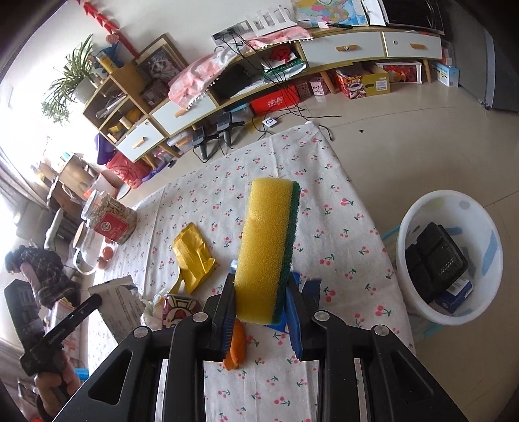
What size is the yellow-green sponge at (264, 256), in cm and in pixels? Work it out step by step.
True size ≈ 8.1 cm
Endpoints: (254, 323), (278, 177)
Size in pixels = √((278 − 254)² + (323 − 177)²) = 148 px
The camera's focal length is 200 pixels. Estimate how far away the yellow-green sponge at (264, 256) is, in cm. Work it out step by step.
Depth = focal length × true size / size in pixels = 200 × 8.1 / 148 = 10.9 cm
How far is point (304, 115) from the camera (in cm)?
91.9
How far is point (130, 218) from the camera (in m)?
0.460
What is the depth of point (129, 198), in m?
1.415
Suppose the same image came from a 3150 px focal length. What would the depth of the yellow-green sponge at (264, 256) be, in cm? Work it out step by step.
Depth = focal length × true size / size in pixels = 3150 × 8.1 / 148 = 172.4 cm
